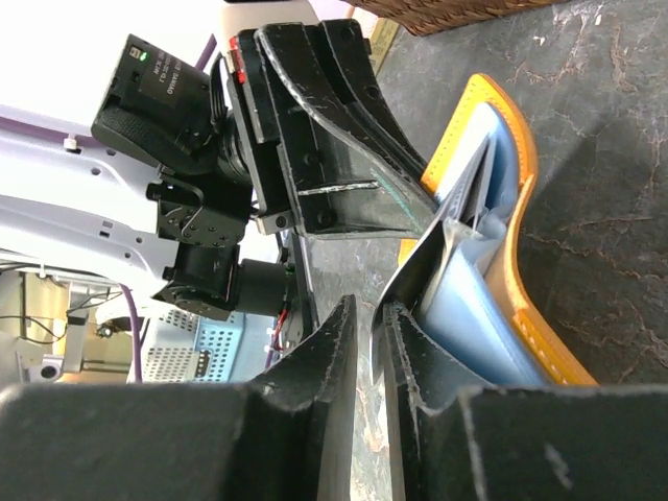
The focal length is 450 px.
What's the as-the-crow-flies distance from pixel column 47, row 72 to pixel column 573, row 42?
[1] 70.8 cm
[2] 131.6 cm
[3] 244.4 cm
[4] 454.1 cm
1
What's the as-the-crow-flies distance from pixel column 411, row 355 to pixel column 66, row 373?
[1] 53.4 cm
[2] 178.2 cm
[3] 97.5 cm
3
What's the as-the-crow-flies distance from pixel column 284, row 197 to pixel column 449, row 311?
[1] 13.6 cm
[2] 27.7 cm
1
